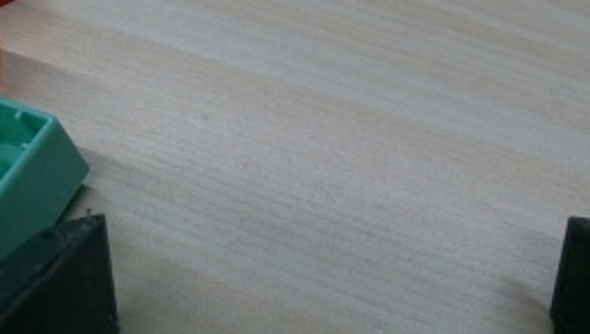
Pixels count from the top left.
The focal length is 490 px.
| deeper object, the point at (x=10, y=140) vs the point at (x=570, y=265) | point at (x=10, y=140) |
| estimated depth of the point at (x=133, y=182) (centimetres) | 11.4 |
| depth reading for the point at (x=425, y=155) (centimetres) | 11.8 |
